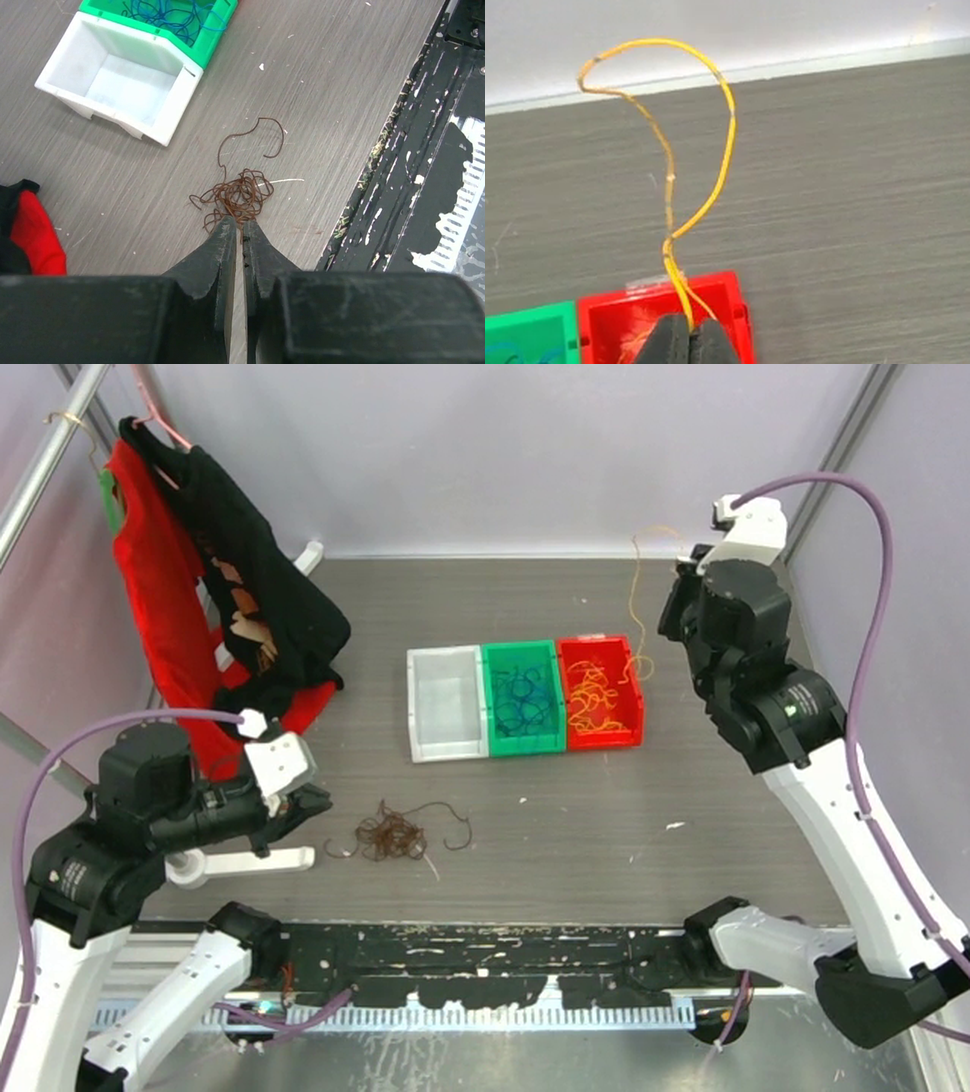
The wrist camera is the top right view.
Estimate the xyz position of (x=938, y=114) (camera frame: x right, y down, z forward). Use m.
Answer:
(0.200, -0.063, 0.651)

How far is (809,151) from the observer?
636 mm

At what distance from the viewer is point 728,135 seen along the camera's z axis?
0.651 m

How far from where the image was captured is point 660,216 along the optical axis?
0.607 m

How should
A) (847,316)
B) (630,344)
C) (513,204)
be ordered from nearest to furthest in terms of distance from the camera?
1. (630,344)
2. (847,316)
3. (513,204)

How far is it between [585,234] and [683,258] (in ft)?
0.313

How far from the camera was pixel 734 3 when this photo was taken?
2.110ft

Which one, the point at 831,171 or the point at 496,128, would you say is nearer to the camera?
the point at 831,171

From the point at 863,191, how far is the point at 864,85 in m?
0.125

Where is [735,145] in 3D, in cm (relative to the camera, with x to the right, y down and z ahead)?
(0.8, -3.4, 64.6)

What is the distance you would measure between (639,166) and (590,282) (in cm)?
12.6

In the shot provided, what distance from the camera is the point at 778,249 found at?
0.581m

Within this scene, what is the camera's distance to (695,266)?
1.892ft

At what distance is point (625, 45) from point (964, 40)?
0.343m

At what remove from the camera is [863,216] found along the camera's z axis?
0.594m

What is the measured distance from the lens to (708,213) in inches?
23.84

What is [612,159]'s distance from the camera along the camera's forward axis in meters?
0.647

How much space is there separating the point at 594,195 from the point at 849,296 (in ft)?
0.826

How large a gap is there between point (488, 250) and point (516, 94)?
0.598 ft

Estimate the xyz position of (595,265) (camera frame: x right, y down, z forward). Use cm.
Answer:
(-11.7, 7.4, 58.3)

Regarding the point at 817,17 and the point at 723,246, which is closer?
the point at 723,246

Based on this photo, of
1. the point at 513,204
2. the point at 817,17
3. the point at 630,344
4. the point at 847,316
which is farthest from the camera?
the point at 817,17

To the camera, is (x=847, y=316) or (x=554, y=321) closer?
(x=554, y=321)
